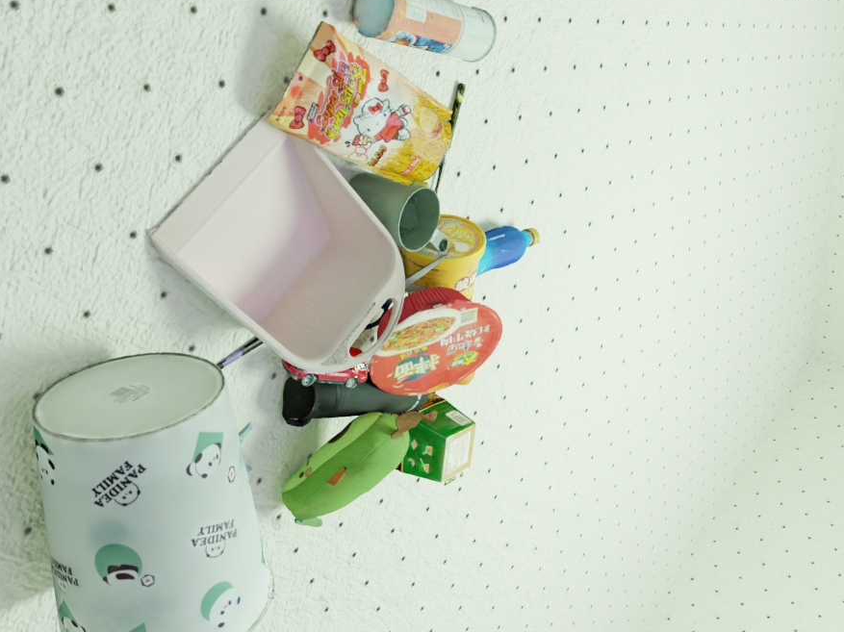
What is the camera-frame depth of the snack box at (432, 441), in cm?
137.9
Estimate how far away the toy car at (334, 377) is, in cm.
113.1
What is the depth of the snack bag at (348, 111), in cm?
101.8
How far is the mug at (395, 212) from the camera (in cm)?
114.9
